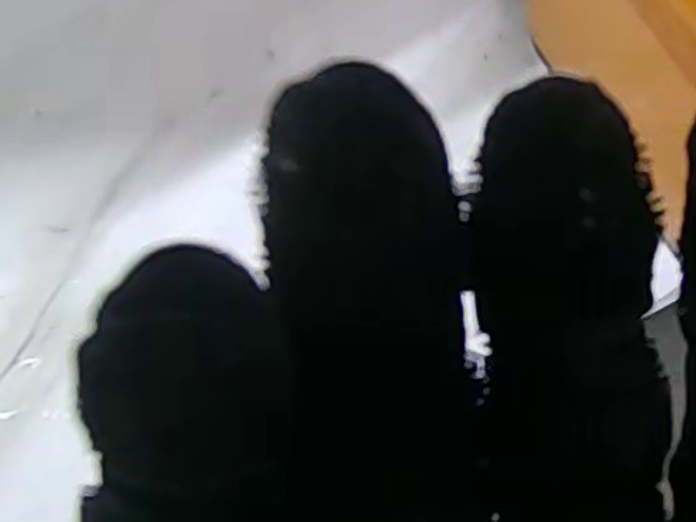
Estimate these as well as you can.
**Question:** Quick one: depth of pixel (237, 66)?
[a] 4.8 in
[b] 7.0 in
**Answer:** b

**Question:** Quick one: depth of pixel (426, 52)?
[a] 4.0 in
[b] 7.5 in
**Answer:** b

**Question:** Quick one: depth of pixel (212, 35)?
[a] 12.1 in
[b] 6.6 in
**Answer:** b

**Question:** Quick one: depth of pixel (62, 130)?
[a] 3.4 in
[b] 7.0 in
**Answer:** b

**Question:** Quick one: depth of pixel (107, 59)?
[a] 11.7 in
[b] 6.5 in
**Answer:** b

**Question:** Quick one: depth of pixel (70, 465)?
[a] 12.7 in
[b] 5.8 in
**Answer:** a

